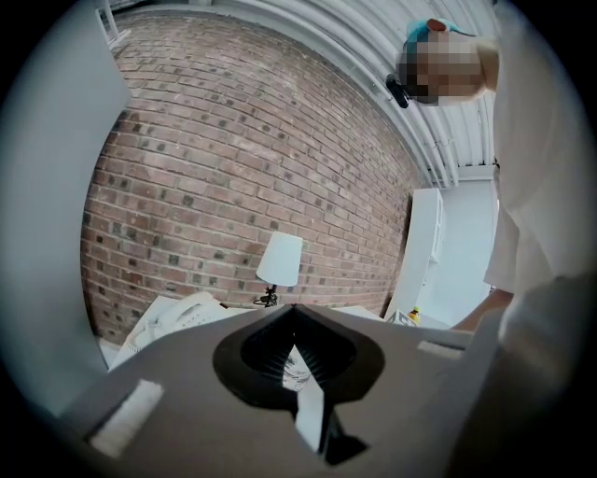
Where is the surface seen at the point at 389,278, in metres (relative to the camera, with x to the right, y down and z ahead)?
(0.943, 0.428, 1.242)

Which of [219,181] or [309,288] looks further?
[309,288]

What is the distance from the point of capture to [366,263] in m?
0.992

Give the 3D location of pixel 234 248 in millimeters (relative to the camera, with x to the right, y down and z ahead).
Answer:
(-255, 51, 553)

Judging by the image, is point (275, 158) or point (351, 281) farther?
point (351, 281)

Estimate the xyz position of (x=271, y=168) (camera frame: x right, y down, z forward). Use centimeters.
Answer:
(-10.9, -30.3, 58.6)

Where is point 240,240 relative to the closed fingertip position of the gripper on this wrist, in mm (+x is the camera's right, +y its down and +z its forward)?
(-241, -37, 450)

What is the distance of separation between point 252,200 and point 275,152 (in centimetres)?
24.9

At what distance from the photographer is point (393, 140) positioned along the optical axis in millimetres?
1077

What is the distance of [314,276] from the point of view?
2.514 feet

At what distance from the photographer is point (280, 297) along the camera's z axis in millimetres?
677

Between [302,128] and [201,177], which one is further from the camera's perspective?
[302,128]

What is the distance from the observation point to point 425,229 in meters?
1.075

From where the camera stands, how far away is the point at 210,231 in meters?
0.501

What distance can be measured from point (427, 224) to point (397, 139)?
0.944m

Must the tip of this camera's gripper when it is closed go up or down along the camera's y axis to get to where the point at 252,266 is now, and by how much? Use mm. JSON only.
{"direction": "down", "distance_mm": 79}

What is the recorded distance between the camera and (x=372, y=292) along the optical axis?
1109 millimetres

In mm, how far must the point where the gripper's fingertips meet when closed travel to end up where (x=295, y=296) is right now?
667

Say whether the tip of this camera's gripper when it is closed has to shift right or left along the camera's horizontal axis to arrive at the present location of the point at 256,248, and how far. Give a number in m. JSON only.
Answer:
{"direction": "left", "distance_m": 0.179}

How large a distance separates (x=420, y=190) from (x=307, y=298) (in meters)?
1.548

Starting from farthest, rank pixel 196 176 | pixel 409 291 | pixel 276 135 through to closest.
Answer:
pixel 409 291 → pixel 276 135 → pixel 196 176

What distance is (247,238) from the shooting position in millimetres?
574

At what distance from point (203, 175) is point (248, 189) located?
0.187 m

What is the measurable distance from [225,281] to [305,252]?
40.4 cm

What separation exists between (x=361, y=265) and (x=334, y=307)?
358mm

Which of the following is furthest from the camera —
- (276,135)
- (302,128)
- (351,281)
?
(351,281)

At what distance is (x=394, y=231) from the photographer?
3.833ft
